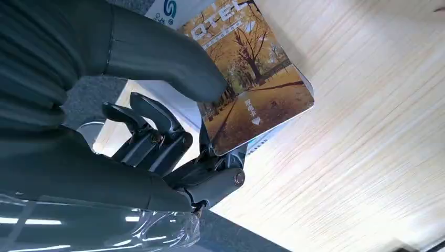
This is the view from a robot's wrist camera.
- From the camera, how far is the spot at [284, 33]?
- 16.7 cm
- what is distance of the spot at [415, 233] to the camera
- 28.7 cm
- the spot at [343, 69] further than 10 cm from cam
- yep
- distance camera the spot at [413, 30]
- 16.6 cm
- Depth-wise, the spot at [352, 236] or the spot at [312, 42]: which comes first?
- the spot at [312, 42]
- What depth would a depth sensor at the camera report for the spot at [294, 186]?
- 24.9 cm
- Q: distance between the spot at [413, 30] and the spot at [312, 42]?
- 7.4 cm
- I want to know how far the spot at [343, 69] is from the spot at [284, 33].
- 5.8 cm
